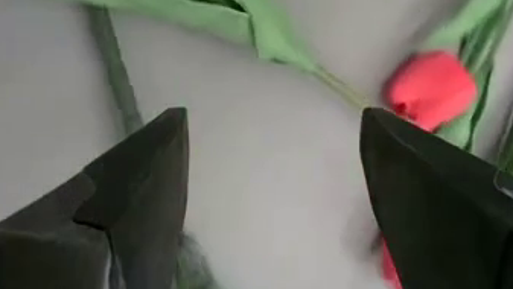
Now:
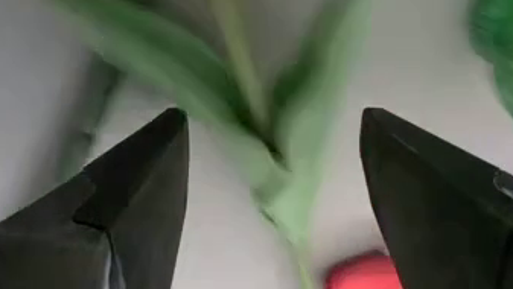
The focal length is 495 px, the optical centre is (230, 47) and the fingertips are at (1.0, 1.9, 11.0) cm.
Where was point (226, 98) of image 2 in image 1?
out of view
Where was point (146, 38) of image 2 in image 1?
out of view
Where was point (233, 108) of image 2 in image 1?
out of view
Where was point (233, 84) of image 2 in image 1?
out of view
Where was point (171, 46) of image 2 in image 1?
out of view
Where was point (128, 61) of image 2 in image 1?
[102, 2]
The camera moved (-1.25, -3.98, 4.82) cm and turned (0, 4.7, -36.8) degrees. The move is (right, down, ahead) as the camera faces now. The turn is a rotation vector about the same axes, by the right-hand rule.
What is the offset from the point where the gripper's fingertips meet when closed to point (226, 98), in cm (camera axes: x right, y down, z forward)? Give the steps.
In image 1: out of view, so can't triangulate
Depth ≈ 11.2 cm
Right of the camera = (x - centre x) · depth / focal length = (226 - 230) · 11.2 / 495 = -0.1 cm
Down from the camera = (y - centre y) · depth / focal length = (98 - 47) · 11.2 / 495 = 1.2 cm
From the fingertips = (right, down, depth) - fingertips = (-0.1, 1.2, 11.2) - (1.0, 1.9, 11.0) = (-1.1, -0.7, 0.2) cm
Is that point where the fingertips would close? yes
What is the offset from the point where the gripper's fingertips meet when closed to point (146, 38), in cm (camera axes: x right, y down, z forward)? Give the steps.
In image 1: out of view, so can't triangulate
Depth ≈ 10.2 cm
Right of the camera = (x - centre x) · depth / focal length = (146 - 230) · 10.2 / 495 = -1.7 cm
Down from the camera = (y - centre y) · depth / focal length = (38 - 47) · 10.2 / 495 = -0.2 cm
From the fingertips = (right, down, depth) - fingertips = (-1.7, -0.2, 10.2) - (1.0, 1.9, 11.0) = (-2.7, -2.1, -0.8) cm
Is that point where the fingertips would close? no
